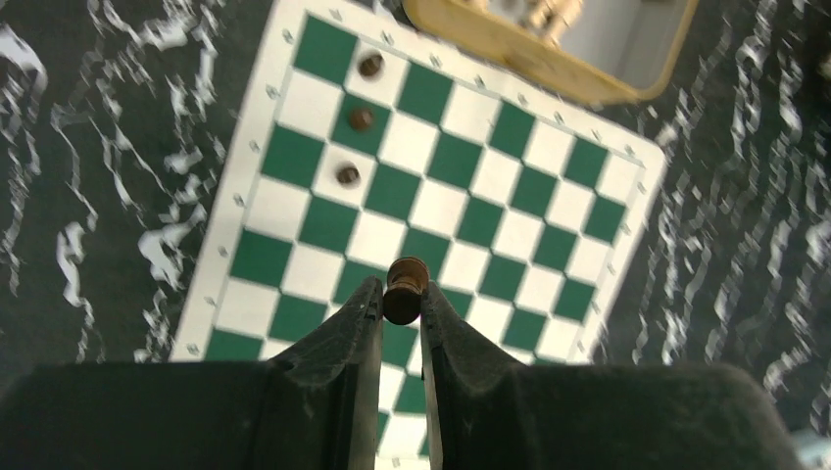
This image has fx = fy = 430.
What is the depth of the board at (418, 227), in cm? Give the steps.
Physical size ≈ 33.7 cm
Opposite edges: (223, 171), (620, 285)
Size in pixels = √((620 − 223)² + (285 − 171)²) = 413 px
Depth = focal length × physical size ÷ size in pixels = 430 × 33.7 ÷ 413 = 35.1 cm
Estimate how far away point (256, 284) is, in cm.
29.7
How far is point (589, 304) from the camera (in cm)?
37.4
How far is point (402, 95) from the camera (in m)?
0.30
